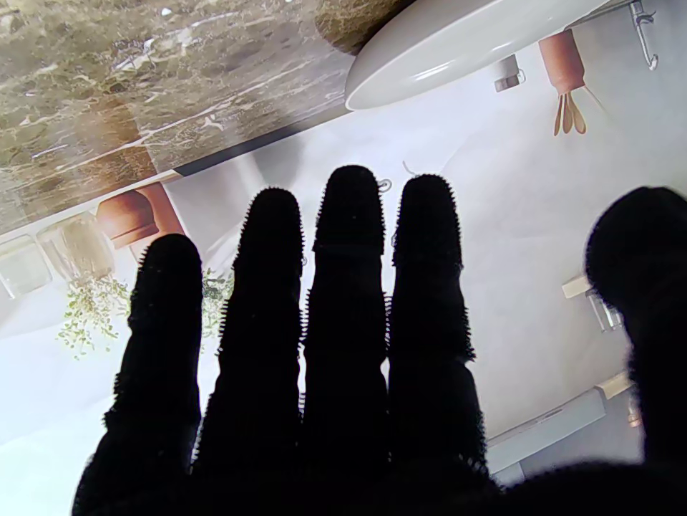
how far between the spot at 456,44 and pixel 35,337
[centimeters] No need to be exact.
That's roughly 69 centimeters.

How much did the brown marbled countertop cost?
Can't tell from the photo.

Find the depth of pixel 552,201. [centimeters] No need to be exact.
71 centimeters, roughly.

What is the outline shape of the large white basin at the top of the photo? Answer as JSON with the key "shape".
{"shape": "oval"}

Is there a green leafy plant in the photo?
Yes, there is a green leafy plant on the left.

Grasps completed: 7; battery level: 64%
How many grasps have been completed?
7 grasps

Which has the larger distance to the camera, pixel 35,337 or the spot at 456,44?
pixel 35,337

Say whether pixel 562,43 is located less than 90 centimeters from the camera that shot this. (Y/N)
Y

